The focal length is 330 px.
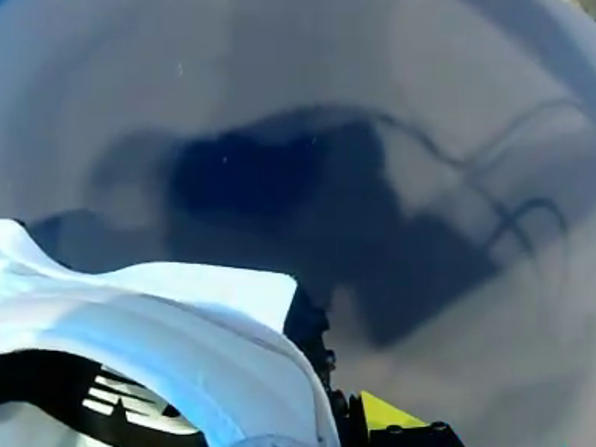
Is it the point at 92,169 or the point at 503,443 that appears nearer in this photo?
the point at 92,169

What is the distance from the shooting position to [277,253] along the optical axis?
0.774ft

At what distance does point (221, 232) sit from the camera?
0.762 ft

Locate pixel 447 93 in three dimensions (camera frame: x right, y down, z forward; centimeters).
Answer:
(12.2, -11.4, 24.2)

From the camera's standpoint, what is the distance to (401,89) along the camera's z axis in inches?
9.40

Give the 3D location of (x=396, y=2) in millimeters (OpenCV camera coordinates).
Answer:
(79, -201, 235)

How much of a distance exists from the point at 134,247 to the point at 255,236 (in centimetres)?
9.4

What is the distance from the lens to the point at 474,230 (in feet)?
0.817

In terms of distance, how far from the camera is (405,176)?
242 millimetres

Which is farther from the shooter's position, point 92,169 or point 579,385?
point 579,385

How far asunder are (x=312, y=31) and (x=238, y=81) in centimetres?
7.2

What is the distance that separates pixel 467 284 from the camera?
0.251 meters

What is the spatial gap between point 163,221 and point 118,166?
58 mm

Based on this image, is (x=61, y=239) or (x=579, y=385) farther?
(x=579, y=385)

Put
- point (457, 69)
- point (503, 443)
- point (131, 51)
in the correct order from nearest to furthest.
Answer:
point (131, 51), point (457, 69), point (503, 443)

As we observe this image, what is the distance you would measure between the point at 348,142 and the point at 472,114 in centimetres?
11.7

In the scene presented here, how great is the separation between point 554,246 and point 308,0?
328mm

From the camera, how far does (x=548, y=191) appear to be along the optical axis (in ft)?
0.838

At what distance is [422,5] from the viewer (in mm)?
237

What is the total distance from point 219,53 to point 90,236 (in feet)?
0.562

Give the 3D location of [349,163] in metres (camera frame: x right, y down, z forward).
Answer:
(0.037, -0.045, 0.238)

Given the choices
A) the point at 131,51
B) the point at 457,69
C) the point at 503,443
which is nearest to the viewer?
the point at 131,51

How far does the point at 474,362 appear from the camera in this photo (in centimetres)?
25.6
